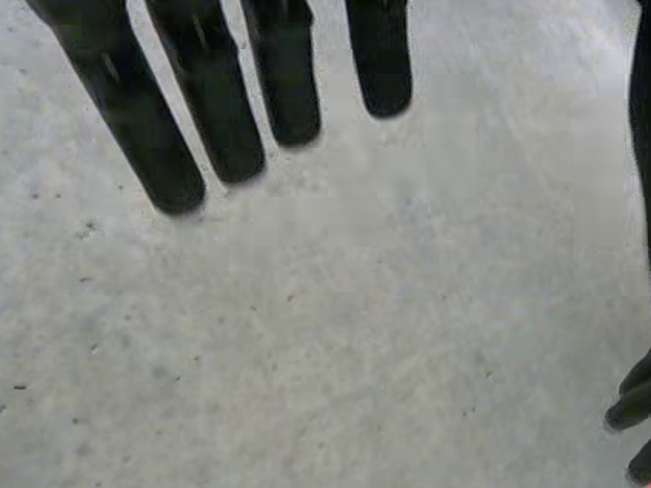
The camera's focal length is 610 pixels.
Q1. Can you measure the point at 576,374 to the point at 228,457? Report lengths in mm.
A1. About 724 millimetres

Q2. Let me check the distance from the point at 582,133 to the point at 516,314. Report lengths in mm.
A2. About 730 millimetres

Q3. The point at 576,374 — depth? Report lengths in mm.
A3. About 1083 millimetres

Q4. How far off is the point at 203,214 from the point at 274,153? Report lengths in mm.
A4. About 167 millimetres

Q5. Which is nearer to us in this shot, the point at 228,457 or the point at 274,153?
A5. The point at 228,457

Q6. Tell me how far into the scene the point at 203,214 sits, measured from the camera. Report lengths in mm.
A6. About 758 millimetres

Q7. Depth of the point at 516,314 from the viewer? Report lengths in mm.
A7. About 1051 millimetres

Q8. The point at 582,133 and the point at 50,100: which one is nearer to the camera?
A8. The point at 50,100

